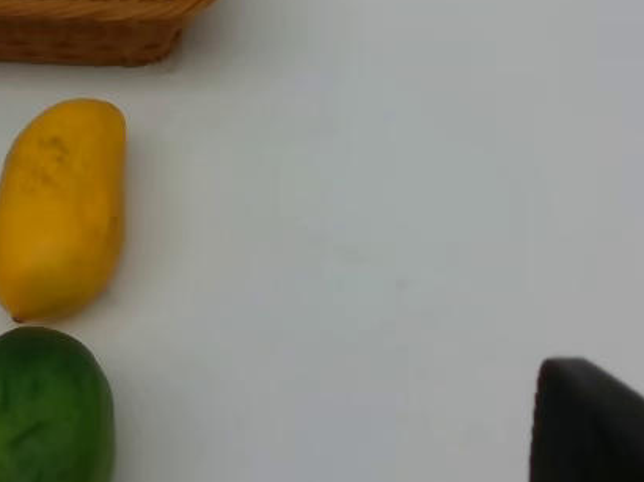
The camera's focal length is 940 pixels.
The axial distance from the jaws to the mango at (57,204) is 0.272 meters.
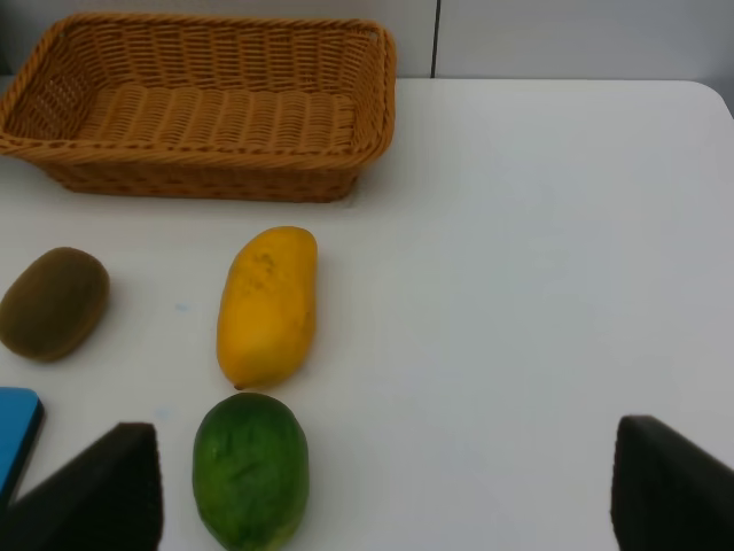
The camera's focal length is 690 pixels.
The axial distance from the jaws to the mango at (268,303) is 0.272 meters.
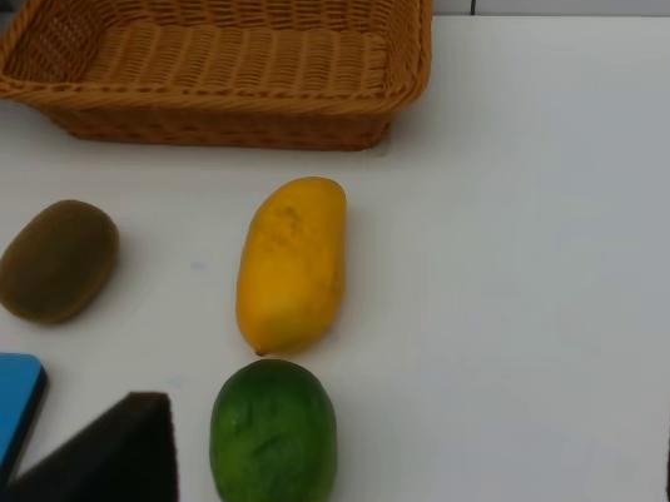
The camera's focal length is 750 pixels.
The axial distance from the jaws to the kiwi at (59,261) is 0.292 meters.
